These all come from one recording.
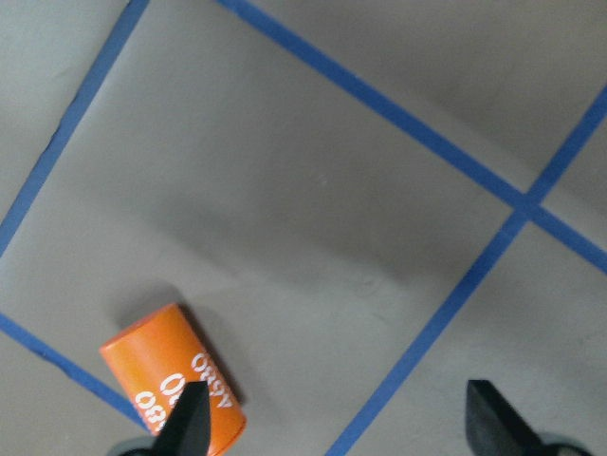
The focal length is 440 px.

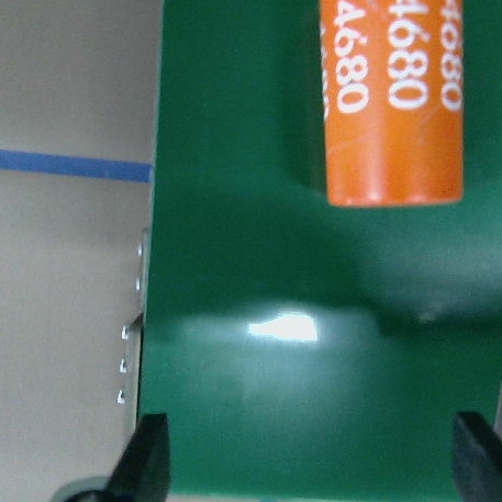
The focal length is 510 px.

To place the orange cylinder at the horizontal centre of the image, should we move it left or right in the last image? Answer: left
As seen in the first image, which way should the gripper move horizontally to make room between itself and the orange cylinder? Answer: right
